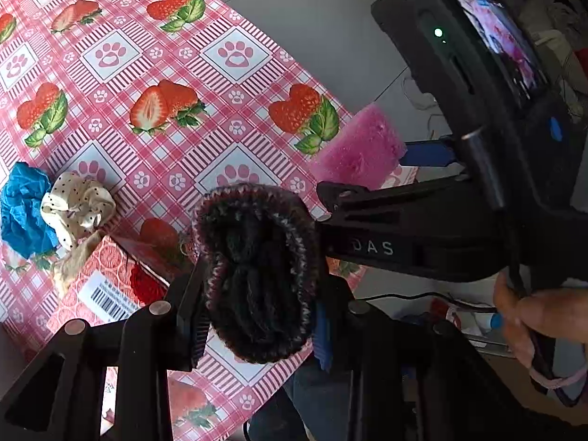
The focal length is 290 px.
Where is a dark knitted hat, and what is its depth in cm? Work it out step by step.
Position in the image: (258, 274)
Opposite edges: (204, 281), (324, 262)
Span in pixels = sqrt((324 - 204)^2 + (281 - 262)^2) = 121 px
Actual span ≈ 3.6 cm
Depth = focal length * actual span / span in pixels = 290 * 3.6 / 121 = 8.6 cm
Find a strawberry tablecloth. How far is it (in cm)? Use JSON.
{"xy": [151, 47], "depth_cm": 34.7}
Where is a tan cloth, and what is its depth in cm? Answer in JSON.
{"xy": [74, 259], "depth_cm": 21.5}
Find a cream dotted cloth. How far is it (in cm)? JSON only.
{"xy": [77, 208], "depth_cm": 24.6}
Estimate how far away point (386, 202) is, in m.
0.120
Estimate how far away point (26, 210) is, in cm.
23.3
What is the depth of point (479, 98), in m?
0.061
